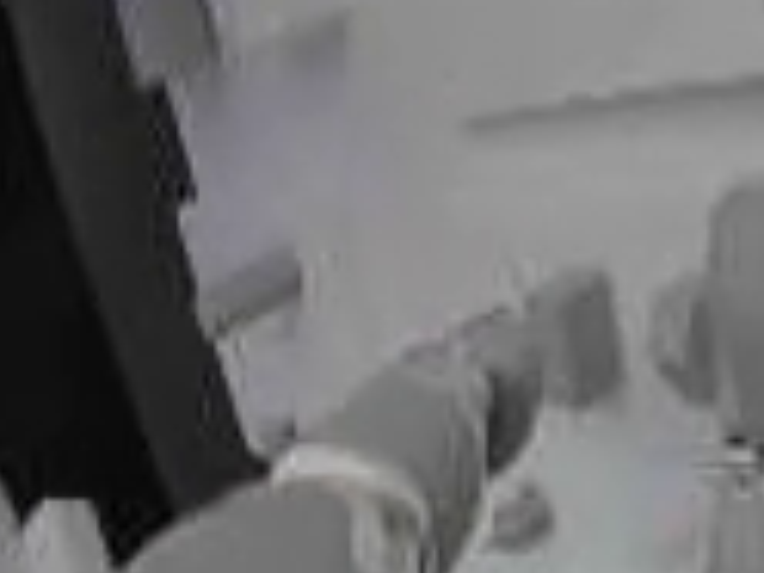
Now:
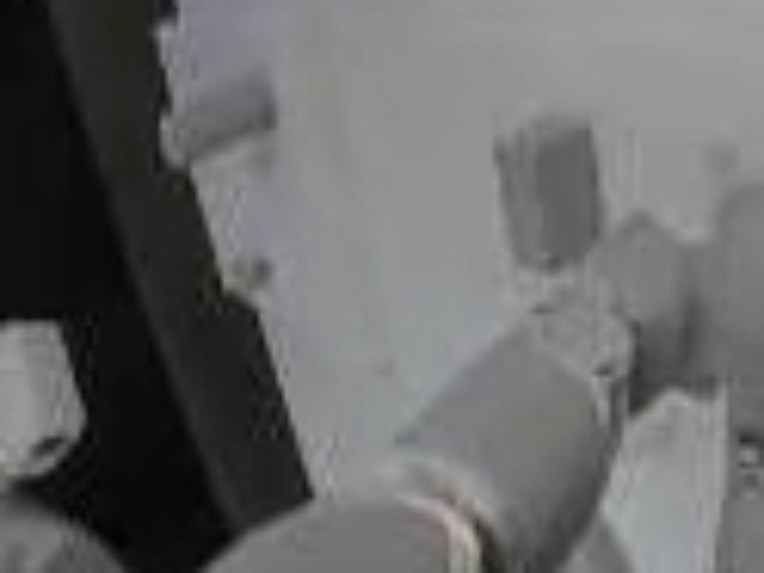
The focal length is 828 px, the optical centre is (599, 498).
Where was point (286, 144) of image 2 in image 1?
[313, 315]
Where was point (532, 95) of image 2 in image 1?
[552, 254]
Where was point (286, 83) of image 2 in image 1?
[312, 258]
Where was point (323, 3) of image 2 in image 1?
[345, 182]
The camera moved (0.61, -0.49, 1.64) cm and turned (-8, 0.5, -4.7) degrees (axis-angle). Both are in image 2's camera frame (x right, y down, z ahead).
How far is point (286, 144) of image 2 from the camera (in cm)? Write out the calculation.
Same point in image 1: (313, 315)
Lens distortion: too large to triangulate
Depth ≈ 25.4 cm
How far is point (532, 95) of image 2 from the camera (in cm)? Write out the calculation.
Same point in image 1: (552, 254)
Lens distortion: too large to triangulate
Depth ≈ 17.1 cm
